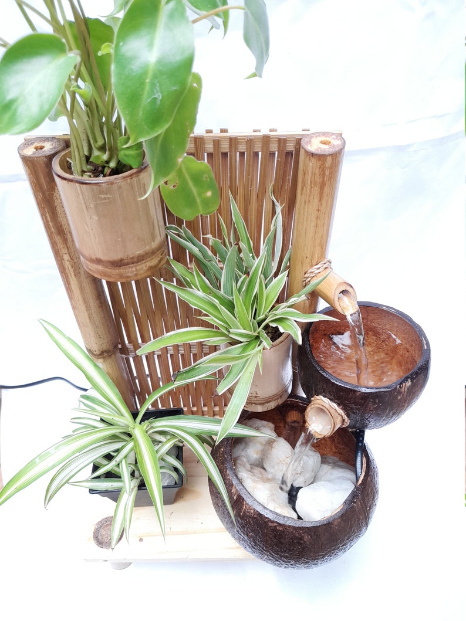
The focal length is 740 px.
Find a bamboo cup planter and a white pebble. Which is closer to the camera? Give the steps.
Bamboo cup planter: pixel (113, 221), depth ≈ 49.3 cm
White pebble: pixel (263, 488), depth ≈ 55.8 cm
Depths: 49.3 < 55.8
Closer: bamboo cup planter
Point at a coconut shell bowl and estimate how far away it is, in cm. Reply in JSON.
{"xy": [287, 529], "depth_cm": 51.3}
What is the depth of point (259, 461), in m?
0.600
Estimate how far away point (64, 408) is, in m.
0.769
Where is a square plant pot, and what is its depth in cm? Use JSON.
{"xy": [142, 488], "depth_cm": 59.4}
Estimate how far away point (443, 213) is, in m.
0.790
